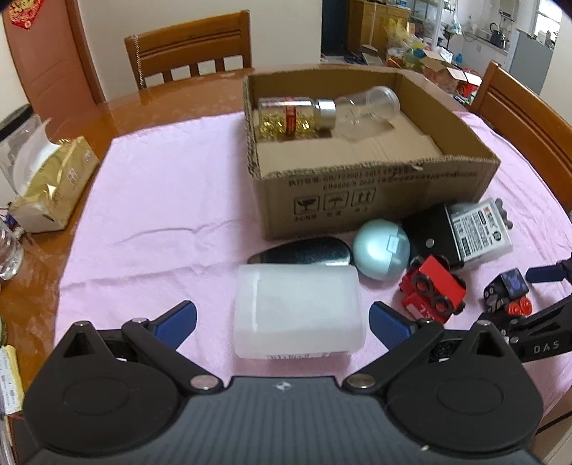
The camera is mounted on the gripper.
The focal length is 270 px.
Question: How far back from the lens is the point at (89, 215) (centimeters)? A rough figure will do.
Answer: 27 cm

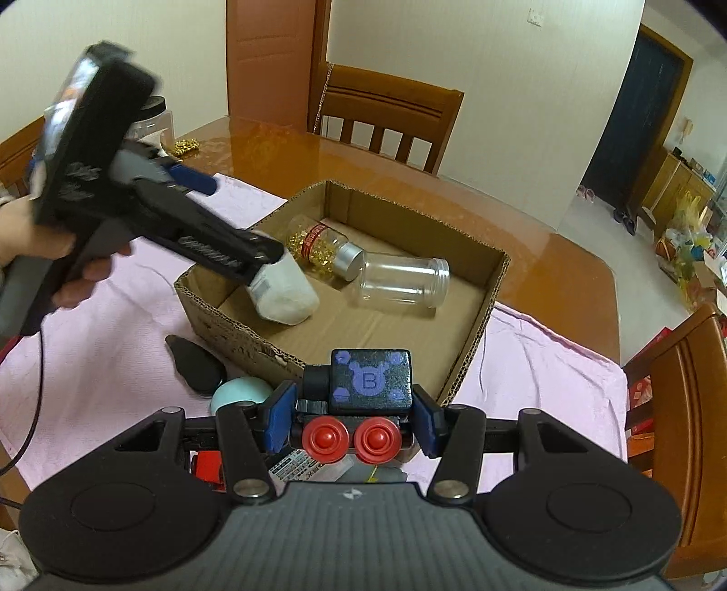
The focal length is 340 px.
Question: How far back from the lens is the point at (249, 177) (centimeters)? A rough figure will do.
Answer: 54 cm

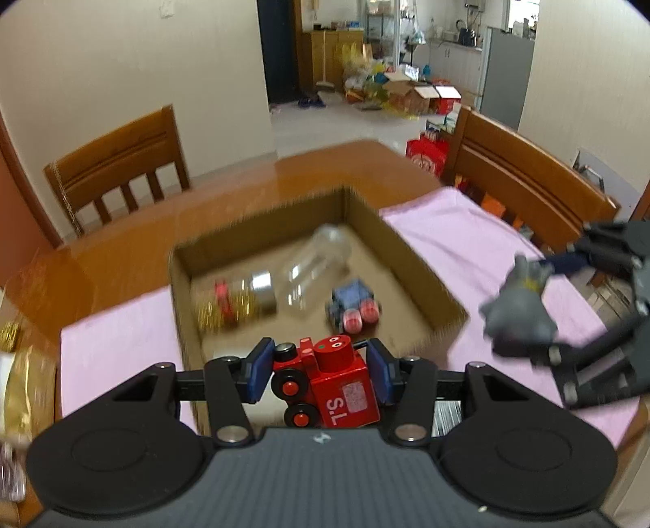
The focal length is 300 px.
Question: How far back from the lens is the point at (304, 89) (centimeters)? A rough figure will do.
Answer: 341 cm

